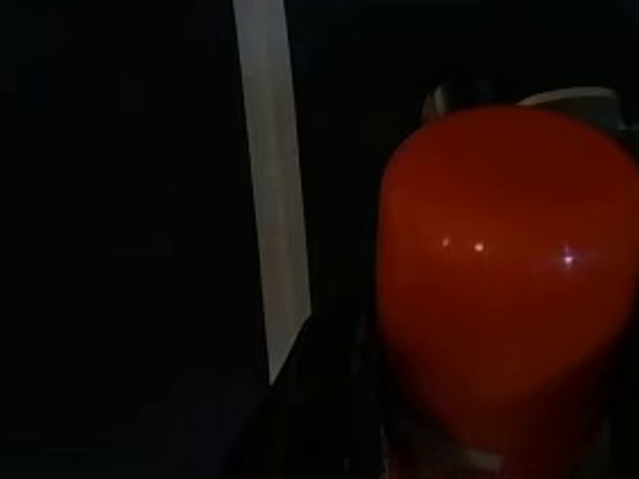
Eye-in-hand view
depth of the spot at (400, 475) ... 96 mm
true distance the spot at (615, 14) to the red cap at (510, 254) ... 590 mm
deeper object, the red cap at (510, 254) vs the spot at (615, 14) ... the spot at (615, 14)
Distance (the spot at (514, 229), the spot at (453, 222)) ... 5 mm
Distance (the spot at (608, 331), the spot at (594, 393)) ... 8 mm
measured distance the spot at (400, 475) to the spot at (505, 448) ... 13 mm
